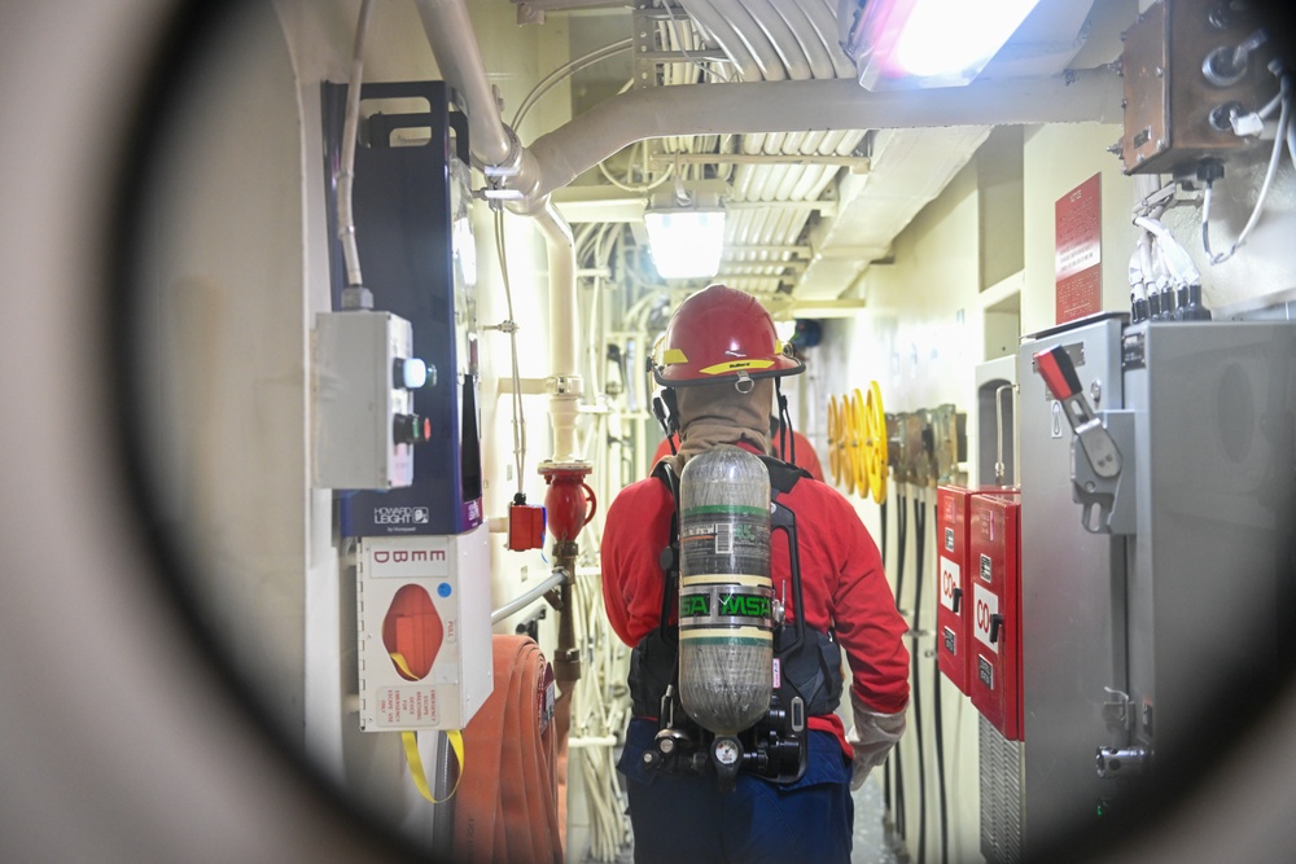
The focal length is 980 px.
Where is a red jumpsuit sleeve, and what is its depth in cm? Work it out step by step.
Position in the image: (866, 610)
Endpoints: (835, 491), (892, 711)
Apparent size = √((892 - 835)² + (711 - 491)²) = 227 px
Real size ≈ 42.8 cm
Depth = focal length · real size / apparent size = 980 · 42.8 / 227 = 184.8 cm
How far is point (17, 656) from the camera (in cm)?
118.5
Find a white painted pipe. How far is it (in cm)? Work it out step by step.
Position in the image: (815, 110)
Endpoints: (530, 147), (1121, 90)
Apparent size = √((1121 - 530)² + (147 - 90)²) = 594 px
Real size ≈ 114.8 cm
Depth = focal length · real size / apparent size = 980 · 114.8 / 594 = 189.4 cm
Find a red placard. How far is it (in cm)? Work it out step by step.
Position in the image: (1080, 251)
Endpoints: (1075, 319), (1085, 180)
Apparent size = √((1085 - 1075)² + (319 - 180)²) = 139 px
Real size ≈ 29.9 cm
Depth = focal length · real size / apparent size = 980 · 29.9 / 139 = 210.8 cm
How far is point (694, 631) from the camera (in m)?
1.55
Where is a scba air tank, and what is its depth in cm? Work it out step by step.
Position in the image: (726, 590)
Endpoints: (726, 444), (726, 732)
Apparent size = 732 - 444 = 288 px
Real size ≈ 45.3 cm
Depth = focal length · real size / apparent size = 980 · 45.3 / 288 = 154.1 cm
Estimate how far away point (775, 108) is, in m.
1.90
